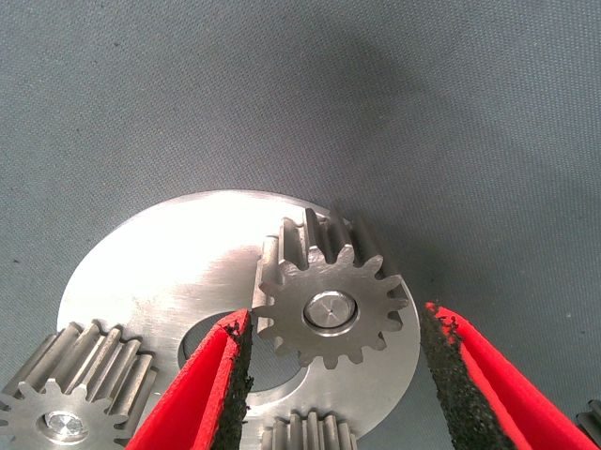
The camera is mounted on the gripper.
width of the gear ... 4.0 centimetres.
